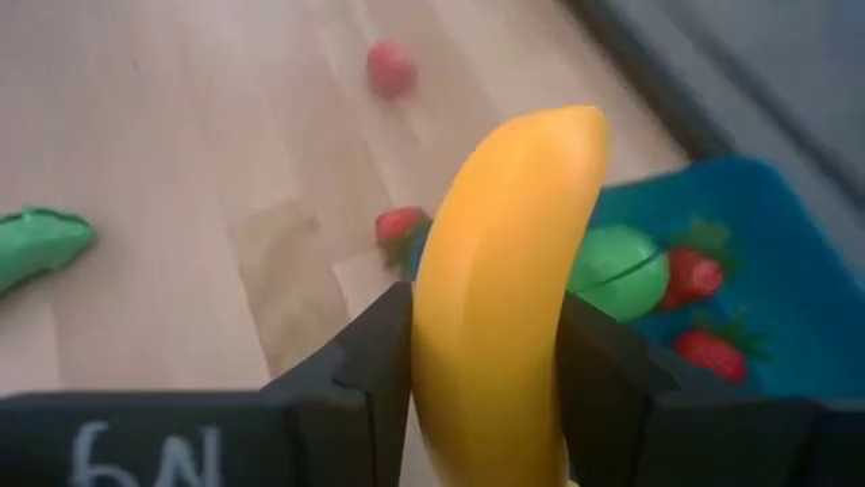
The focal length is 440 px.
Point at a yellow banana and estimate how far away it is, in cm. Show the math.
Position in the image: (507, 292)
Opposite edges: (415, 283), (563, 302)
Apparent span = √((563 − 415)² + (302 − 283)²) = 149 px
Real span ≈ 2.9 cm
Depth = focal length × real span / apparent span = 440 × 2.9 / 149 = 8.6 cm
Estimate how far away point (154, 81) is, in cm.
29.7
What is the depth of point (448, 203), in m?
0.089
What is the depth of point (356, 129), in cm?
29.3
